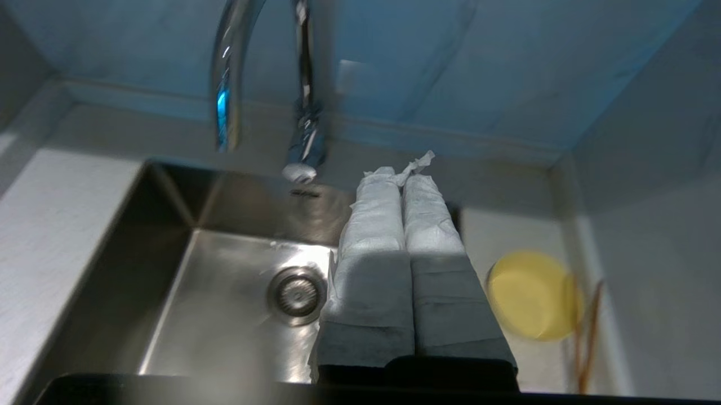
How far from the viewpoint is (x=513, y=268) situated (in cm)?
52.4

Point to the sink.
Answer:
[169,270]
